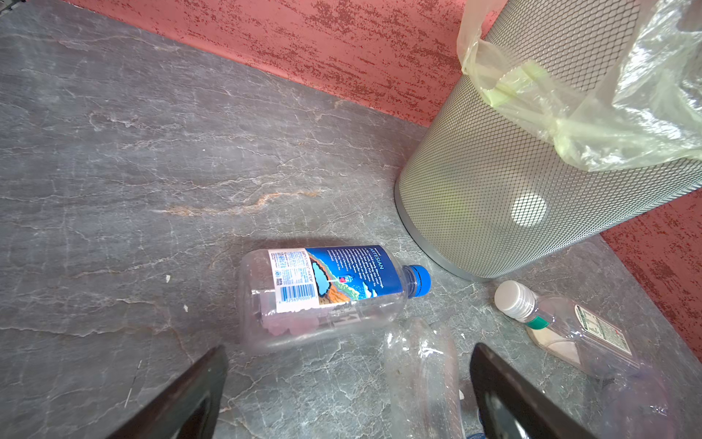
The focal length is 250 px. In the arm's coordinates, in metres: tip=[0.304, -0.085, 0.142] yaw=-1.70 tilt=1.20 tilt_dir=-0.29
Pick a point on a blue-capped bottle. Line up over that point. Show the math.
Blue-capped bottle: pixel (320, 293)
Spot straight below the gripper: (280, 401)
Error right in the picture ≈ 0.006 m
Error up in the picture ≈ 0.053 m
Picture right, in the arm's axes = (cos(yaw), sin(yaw)) = (cos(-1.70), sin(-1.70)) = (-0.129, -0.992)
Picture up, in the arm's axes = (-sin(yaw), cos(yaw)) = (0.992, -0.129)
Move = error right × picture right + error up × picture up = 0.006 × (-0.129, -0.992) + 0.053 × (0.992, -0.129) = (0.052, -0.013) m
Target = tip + move = (0.304, -0.085) + (0.052, -0.013) = (0.356, -0.098) m
Length of the move = √(0.052² + (-0.013)²) = 0.054 m
Already lined up (within 0.02 m)? 0.054 ≥ 0.02, so no
